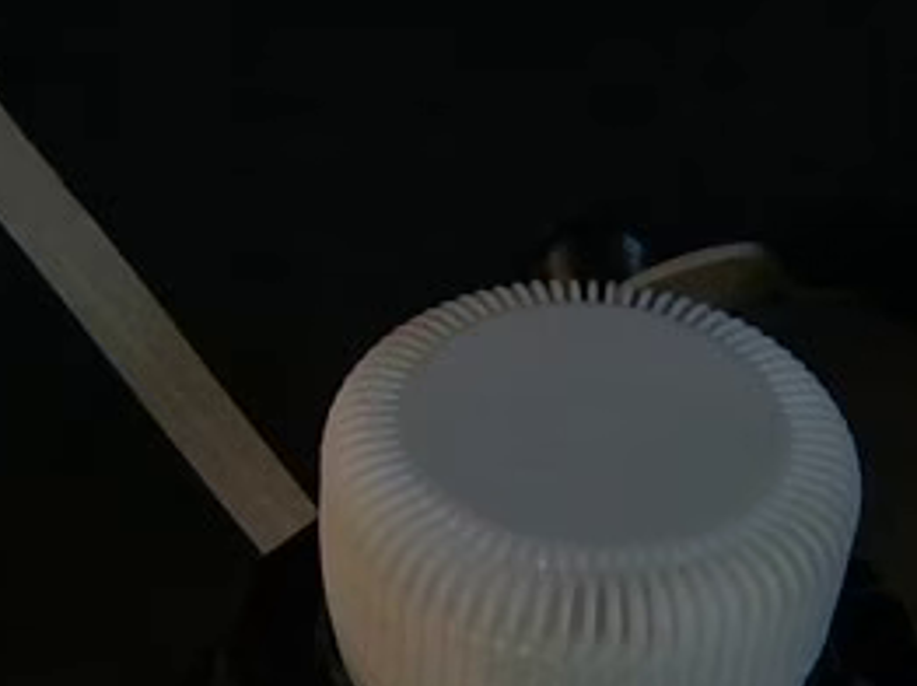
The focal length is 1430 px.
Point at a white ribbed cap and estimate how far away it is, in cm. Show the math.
Pixel: (589, 488)
Edges: (320, 542), (848, 542)
Apparent size = 848 - 320 = 528 px
Physical size ≈ 2.8 cm
Distance from the camera = focal length * physical size / apparent size = 1430 * 2.8 / 528 = 7.6 cm
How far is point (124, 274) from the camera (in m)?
0.616
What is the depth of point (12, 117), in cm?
59.6
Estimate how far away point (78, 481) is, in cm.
64.8
